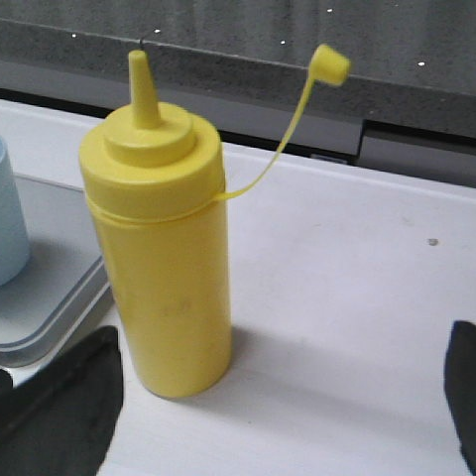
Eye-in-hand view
Q: From the wrist camera, does the scale at x=24, y=319 show up left or right of the gripper?
A: Left, judging by the image.
Q: Checking alignment with the cup at x=0, y=243: does the arm go left or right?
A: Easy: left.
Q: Along the approach axis only, how far from the fingertips to the scale at x=24, y=319?
A: Estimated 15.7 centimetres.
Q: How far forward is the cup at x=0, y=243, measured from the fingertips along where the gripper points?
A: 16.8 centimetres forward.
